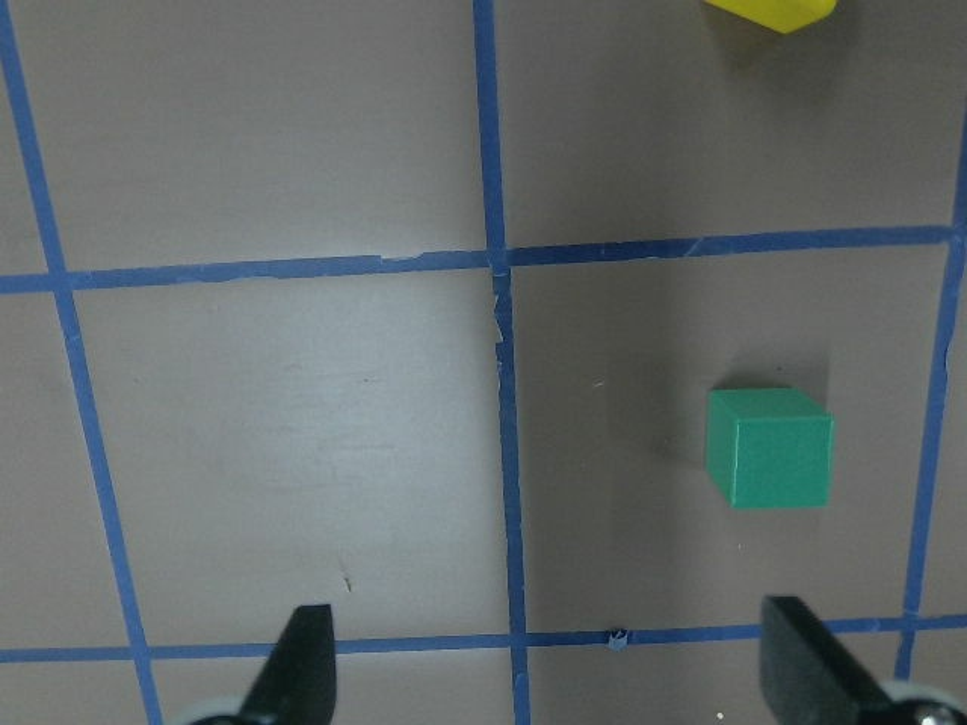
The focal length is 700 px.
how much to nudge the hand left or right for the green block
(Unit: mm)
right by 124
From the tips of the fingers, how far forward along the approach axis is the green block? (Unit: mm)
189
